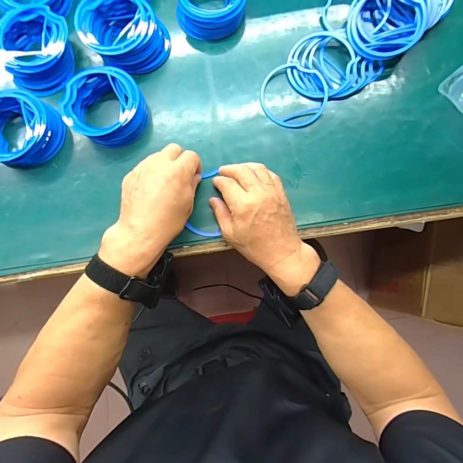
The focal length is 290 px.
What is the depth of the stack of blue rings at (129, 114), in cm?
39.3
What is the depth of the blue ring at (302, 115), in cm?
40.8
